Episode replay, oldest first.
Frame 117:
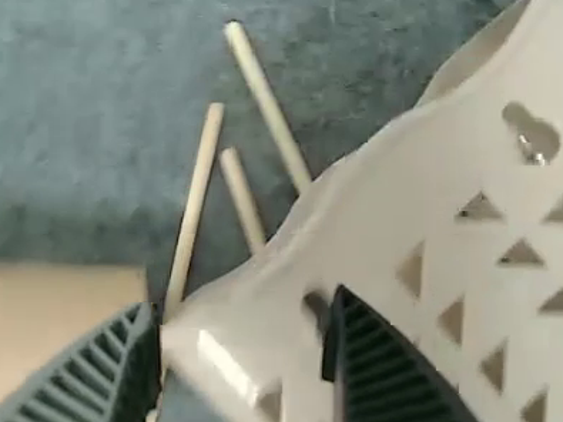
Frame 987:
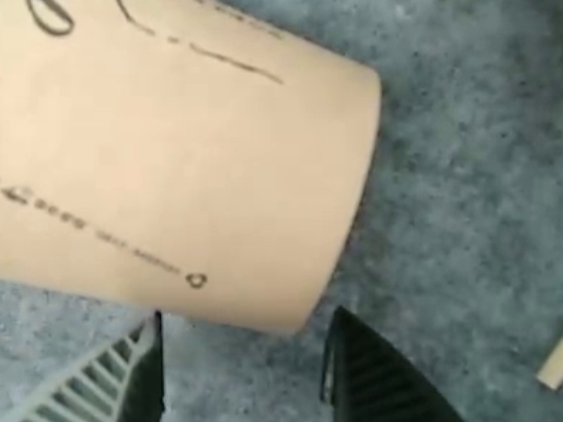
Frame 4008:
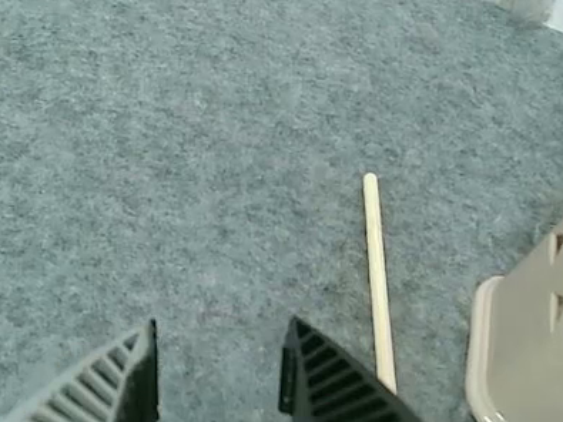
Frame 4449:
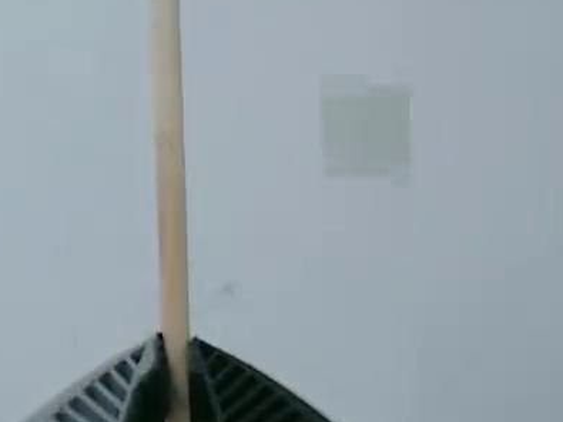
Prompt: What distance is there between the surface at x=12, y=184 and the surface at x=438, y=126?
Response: ~251 mm

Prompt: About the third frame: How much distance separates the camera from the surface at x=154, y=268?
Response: ~223 mm

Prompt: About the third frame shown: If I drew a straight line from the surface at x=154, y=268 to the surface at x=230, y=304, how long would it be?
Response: ~29 mm

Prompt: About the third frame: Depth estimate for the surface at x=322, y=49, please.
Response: ~325 mm

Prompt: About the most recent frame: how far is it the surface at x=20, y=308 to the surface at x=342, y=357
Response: ~190 mm

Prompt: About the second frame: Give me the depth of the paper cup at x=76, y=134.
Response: ~92 mm

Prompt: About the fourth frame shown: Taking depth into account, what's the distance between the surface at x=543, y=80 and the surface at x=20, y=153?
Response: ~315 mm

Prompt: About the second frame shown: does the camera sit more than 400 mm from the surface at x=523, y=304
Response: No

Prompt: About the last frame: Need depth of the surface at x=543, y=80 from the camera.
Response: ~415 mm

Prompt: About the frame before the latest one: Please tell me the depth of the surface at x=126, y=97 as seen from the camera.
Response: ~269 mm

